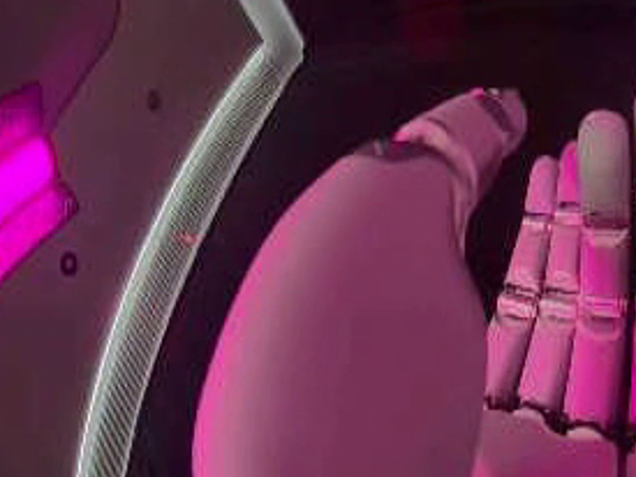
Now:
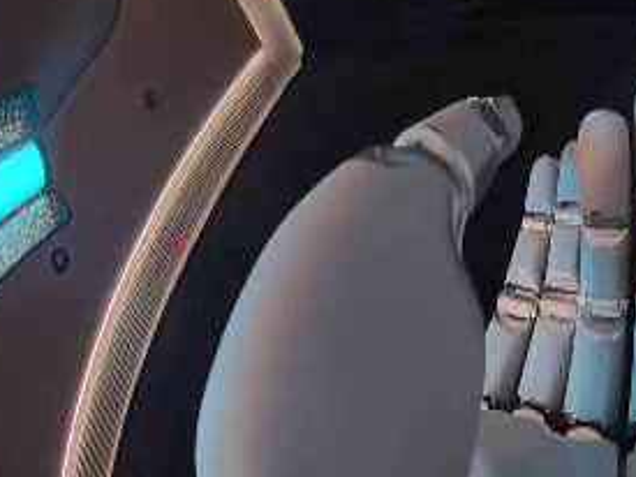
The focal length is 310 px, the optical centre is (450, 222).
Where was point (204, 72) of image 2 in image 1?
[207, 72]
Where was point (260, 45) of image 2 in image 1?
[261, 41]
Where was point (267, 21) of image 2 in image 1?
[268, 18]
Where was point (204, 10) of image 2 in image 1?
[204, 10]
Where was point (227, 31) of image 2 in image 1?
[228, 28]
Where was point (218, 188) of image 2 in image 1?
[224, 186]
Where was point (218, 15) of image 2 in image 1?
[218, 14]
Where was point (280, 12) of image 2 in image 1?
[281, 8]
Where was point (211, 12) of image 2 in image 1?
[211, 12]
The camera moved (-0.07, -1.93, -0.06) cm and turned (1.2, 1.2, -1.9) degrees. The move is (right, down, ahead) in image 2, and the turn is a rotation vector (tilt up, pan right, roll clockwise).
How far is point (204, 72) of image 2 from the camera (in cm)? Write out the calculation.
Same point in image 1: (207, 72)
Lens distortion: too large to triangulate
Depth ≈ 105.8 cm
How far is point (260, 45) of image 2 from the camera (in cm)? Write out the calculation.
Same point in image 1: (261, 41)
Lens distortion: too large to triangulate
Depth ≈ 125.7 cm
